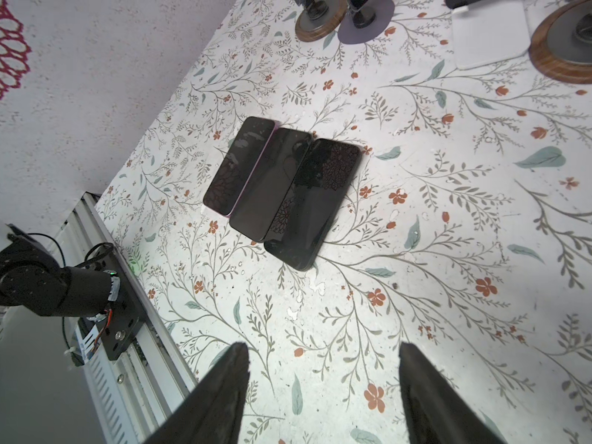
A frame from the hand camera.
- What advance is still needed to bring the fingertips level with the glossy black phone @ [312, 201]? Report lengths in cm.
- About 20.1 centimeters.
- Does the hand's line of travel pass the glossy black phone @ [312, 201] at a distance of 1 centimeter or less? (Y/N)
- N.
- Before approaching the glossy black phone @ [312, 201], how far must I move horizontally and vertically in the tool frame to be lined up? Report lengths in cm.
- Left: 1.0 centimeters; down: 2.7 centimeters.
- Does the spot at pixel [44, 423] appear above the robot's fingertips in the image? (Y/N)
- N.
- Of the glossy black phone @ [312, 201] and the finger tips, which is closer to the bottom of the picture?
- The finger tips.
